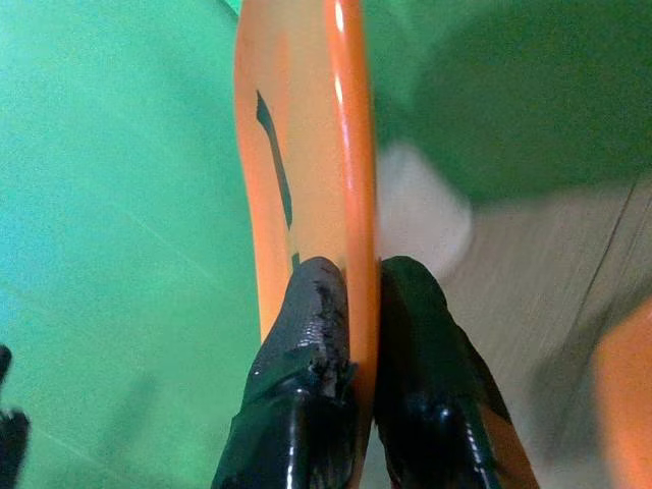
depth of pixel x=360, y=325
Pixel x=360, y=325 sits about 65 mm away.
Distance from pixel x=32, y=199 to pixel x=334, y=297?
It comes to 359 mm.
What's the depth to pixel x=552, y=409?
I'd estimate 204 mm.
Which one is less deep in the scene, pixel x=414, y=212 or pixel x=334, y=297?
Pixel x=334, y=297, I think.
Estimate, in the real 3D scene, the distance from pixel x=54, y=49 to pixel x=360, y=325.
I get 389 mm.
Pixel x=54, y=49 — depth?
I'd say 333 mm.
